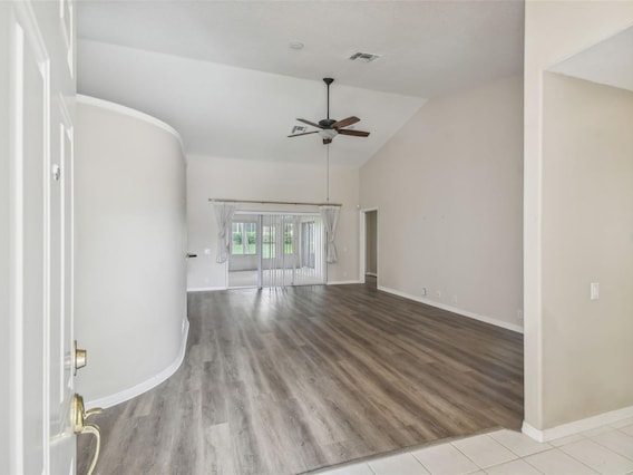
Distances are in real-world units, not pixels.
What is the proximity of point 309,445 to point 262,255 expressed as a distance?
641 cm

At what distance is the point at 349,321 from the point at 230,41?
167 inches

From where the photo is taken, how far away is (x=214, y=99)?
18.3ft

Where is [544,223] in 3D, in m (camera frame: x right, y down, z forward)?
(1.55, -0.10, 2.28)

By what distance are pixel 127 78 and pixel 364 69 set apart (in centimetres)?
341

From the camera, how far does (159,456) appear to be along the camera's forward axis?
212cm

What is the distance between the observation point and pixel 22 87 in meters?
0.44

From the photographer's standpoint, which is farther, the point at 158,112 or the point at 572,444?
the point at 158,112

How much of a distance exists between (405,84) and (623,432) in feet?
16.4

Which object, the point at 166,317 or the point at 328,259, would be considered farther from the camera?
the point at 328,259

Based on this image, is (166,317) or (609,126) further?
(166,317)

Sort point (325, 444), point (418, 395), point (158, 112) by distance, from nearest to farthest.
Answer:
point (325, 444)
point (418, 395)
point (158, 112)

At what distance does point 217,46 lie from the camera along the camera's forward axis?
4.18 metres

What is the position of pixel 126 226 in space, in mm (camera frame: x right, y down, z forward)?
(-1632, -91, 2844)

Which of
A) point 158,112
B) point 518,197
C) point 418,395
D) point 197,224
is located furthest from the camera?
point 197,224

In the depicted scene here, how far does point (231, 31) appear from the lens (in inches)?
150

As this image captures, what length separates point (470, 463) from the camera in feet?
6.82

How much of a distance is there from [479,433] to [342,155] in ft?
22.8

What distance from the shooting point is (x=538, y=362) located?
2296 millimetres

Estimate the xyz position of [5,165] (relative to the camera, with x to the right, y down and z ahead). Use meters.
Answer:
(-0.35, -0.08, 0.37)

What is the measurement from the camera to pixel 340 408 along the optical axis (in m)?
2.69

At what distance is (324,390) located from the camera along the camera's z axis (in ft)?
9.85

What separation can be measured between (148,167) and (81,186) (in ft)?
1.91
